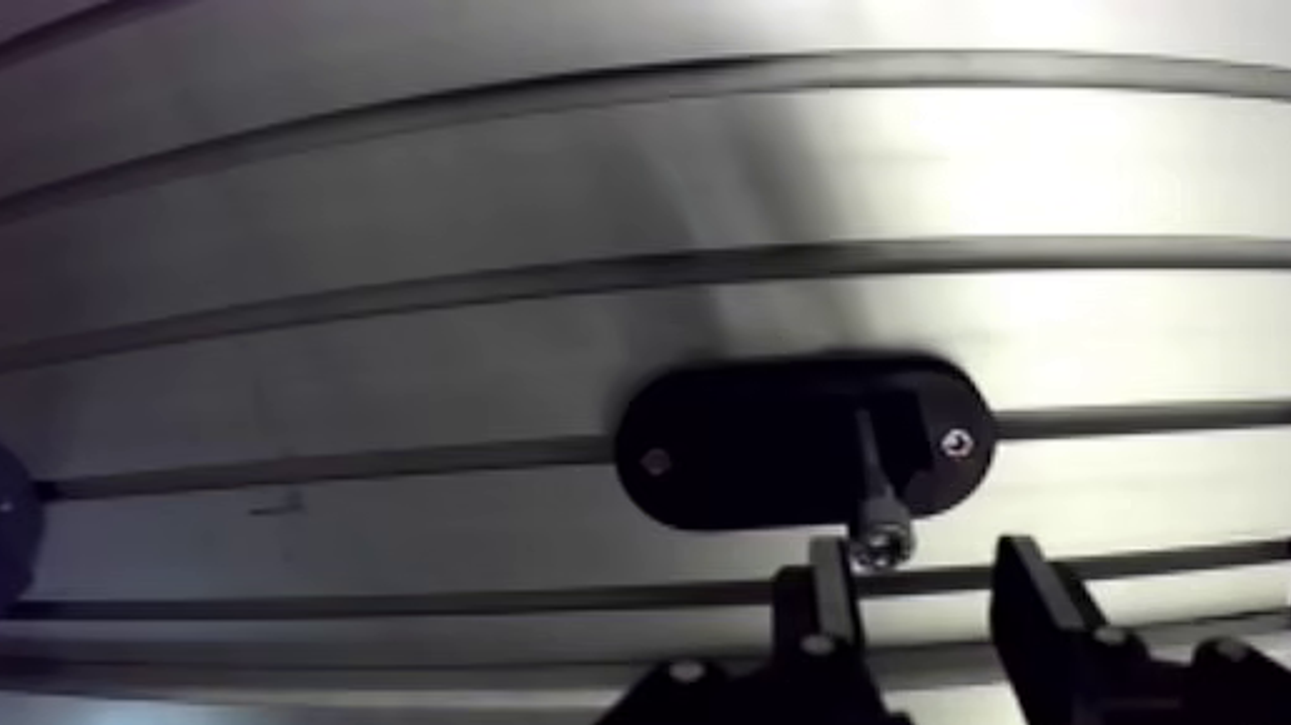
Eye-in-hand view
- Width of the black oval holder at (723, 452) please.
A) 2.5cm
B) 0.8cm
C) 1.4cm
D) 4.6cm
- D)
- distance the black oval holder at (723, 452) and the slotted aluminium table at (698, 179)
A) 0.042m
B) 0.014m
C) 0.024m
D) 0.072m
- D)
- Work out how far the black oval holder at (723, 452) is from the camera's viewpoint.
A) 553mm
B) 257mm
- B)
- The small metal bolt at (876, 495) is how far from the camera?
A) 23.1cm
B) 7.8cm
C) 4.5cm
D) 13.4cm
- A)
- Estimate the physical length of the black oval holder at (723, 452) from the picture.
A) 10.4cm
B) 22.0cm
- A)
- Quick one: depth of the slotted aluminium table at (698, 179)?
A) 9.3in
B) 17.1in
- A)
